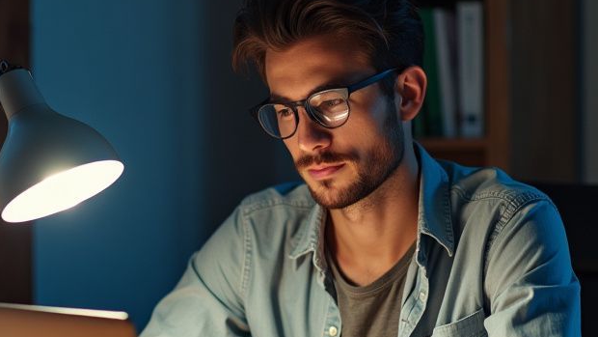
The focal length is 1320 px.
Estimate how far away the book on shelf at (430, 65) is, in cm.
313.5
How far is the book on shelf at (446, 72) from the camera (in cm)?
309.2
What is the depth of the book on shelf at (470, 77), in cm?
305.1
